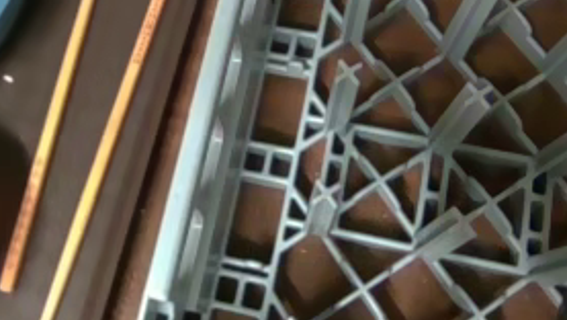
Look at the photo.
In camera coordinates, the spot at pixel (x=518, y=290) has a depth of 339 millimetres.
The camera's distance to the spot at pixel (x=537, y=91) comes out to 365 millimetres.
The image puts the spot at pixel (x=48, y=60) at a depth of 374 millimetres.
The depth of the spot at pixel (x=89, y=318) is 335 millimetres.
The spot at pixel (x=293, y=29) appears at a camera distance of 366 millimetres.
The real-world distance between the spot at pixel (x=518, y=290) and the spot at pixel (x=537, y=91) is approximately 104 millimetres.
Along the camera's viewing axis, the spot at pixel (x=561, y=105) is 363 millimetres out.
